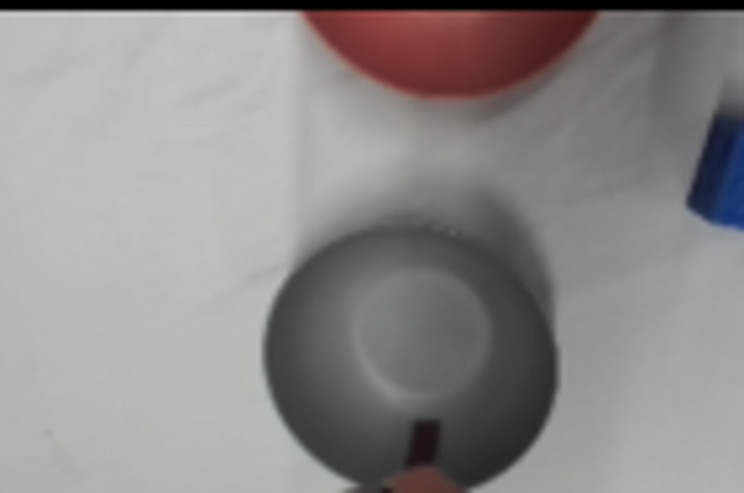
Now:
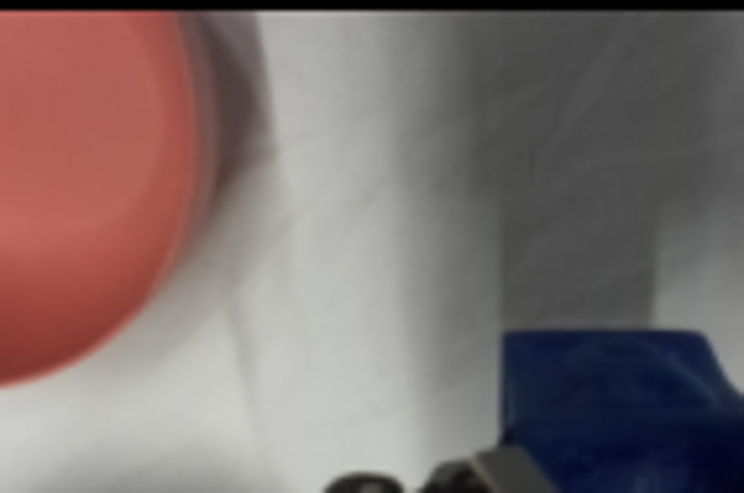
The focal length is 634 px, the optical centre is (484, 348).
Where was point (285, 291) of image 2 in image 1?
[578, 92]
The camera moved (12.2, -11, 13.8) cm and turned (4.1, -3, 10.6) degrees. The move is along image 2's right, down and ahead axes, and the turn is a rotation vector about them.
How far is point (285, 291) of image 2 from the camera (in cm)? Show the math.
Same point in image 1: (578, 92)
Lens distortion: small
Without the rotation = (578, 92) rotated by (-4.1, 3, -10.6) degrees = (565, 126)
Shift in x = 565 − 285 = 280 px
Pixels from centre = 565 − 484 = 81 px
Depth = (focal length × move right − pixels from centre × move ahead) / shift = (634 × 12.2 − 81 × 13.8) / 280 = (7734.8 − 1117.8) / 280 = 6617 / 280 = 23.6 cm
